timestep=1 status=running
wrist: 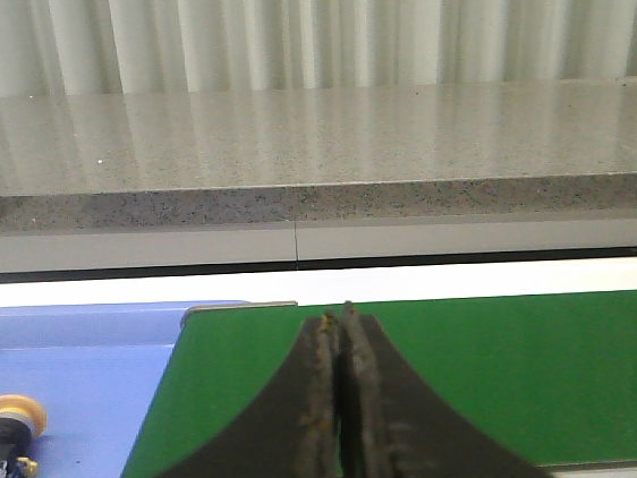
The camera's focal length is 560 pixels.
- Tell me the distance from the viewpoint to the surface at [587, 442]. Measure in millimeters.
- 260 mm.
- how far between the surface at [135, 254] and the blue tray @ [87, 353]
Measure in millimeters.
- 135 mm.
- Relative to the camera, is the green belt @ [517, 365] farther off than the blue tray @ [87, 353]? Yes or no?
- No.
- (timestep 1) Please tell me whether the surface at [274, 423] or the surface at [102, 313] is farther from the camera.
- The surface at [102, 313].
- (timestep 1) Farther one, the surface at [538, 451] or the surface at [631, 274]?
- The surface at [631, 274].
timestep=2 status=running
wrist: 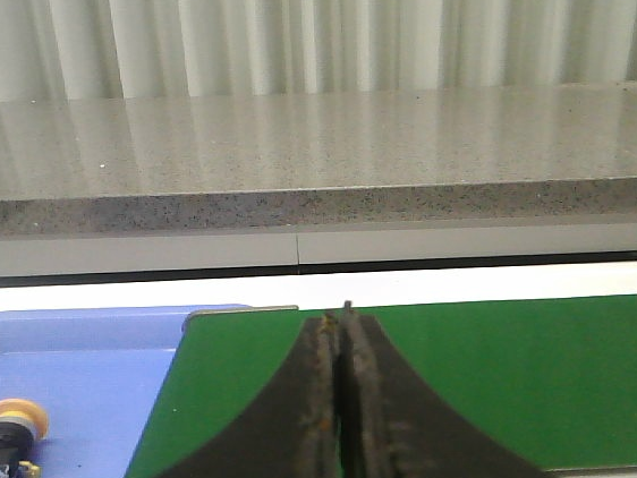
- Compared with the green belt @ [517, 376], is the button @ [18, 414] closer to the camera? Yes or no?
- No.
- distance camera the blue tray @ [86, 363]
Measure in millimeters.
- 444 mm.
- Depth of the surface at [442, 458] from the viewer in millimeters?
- 62 mm.
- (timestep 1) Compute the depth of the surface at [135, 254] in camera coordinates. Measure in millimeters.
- 561 mm.
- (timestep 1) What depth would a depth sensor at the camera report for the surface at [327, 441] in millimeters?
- 68 mm.
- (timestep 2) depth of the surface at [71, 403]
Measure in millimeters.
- 404 mm.
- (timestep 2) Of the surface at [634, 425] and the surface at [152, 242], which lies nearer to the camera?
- The surface at [634, 425].
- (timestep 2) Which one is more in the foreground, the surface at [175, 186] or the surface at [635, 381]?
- The surface at [635, 381].
